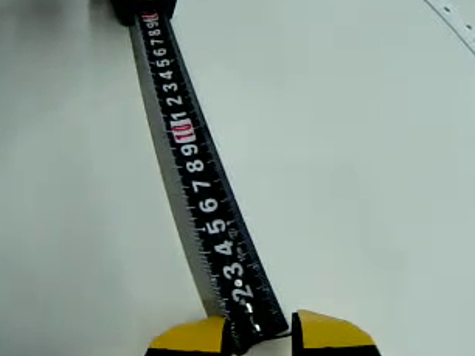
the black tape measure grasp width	2.8 cm.
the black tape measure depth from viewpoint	12.4 cm.
